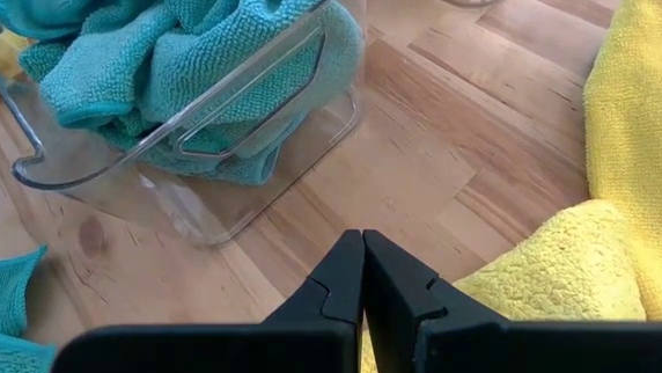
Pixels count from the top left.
> How far is the yellow towel at 554,279 away from point 168,66? Report lengths in millimetres.
~191 millimetres
> is point 551,121 nearer to camera compared to the yellow towel at 554,279
True or false?
false
> Checking: how far is point 168,66 from my camera right now? Report lengths in millimetres.
~162 millimetres
> Guess how far point 557,73 is from the lens. Report lengths in millimetres.
~239 millimetres
> Need to know if point 348,123 is further from the camera than point 535,255. True or false?
true
> In terms of distance to the camera, which is greater: point 559,277 or point 308,177?
point 308,177
